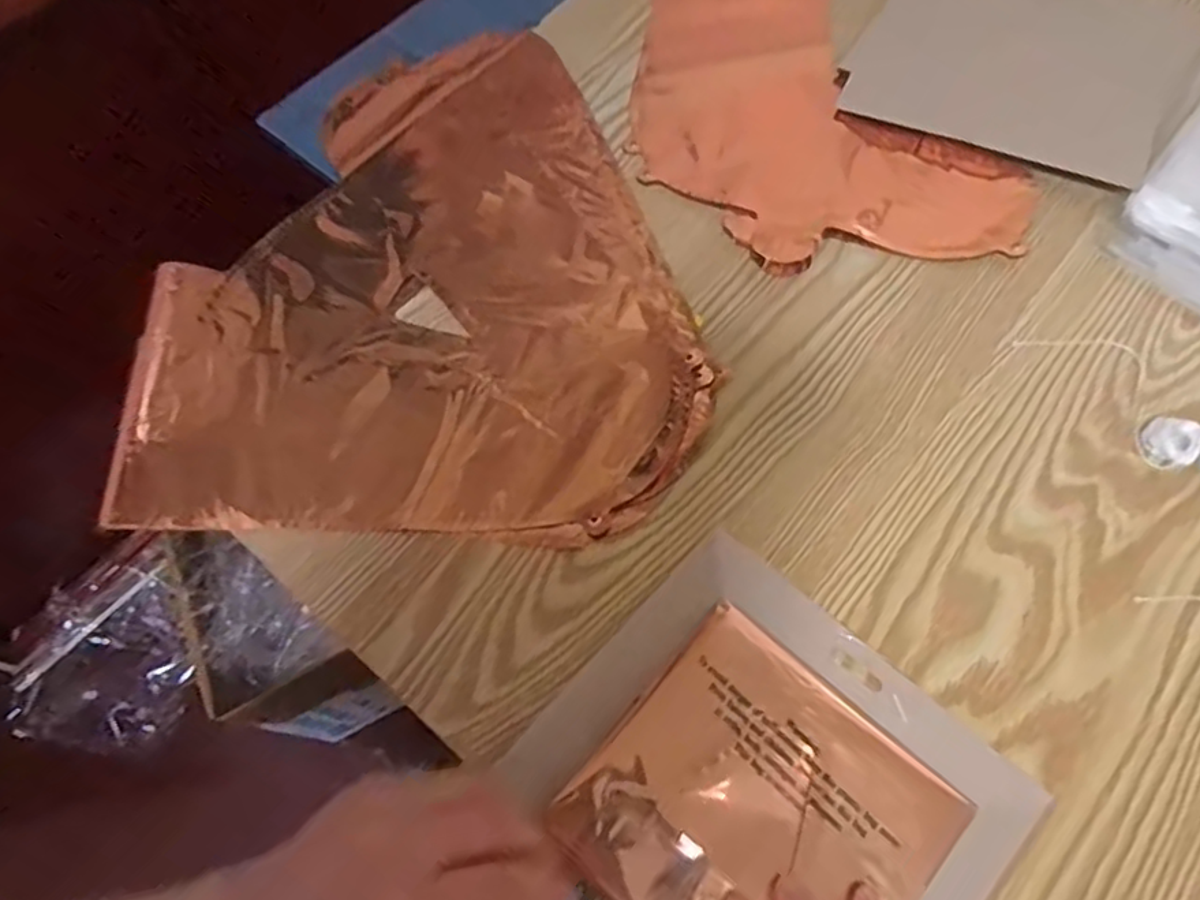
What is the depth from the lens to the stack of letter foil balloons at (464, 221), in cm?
49.0
